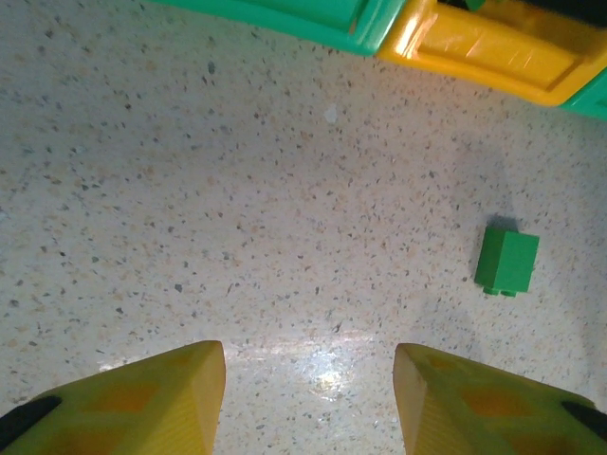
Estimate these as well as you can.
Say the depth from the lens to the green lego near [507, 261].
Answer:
231 millimeters or so.
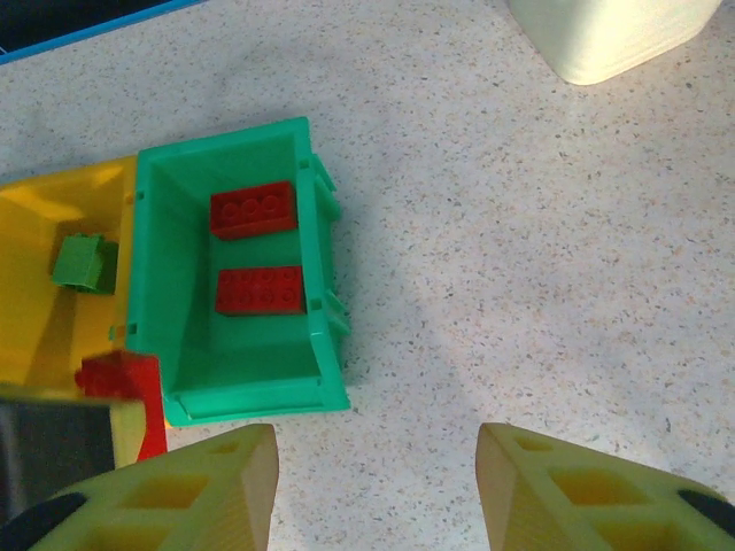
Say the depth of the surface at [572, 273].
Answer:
303 millimeters or so.
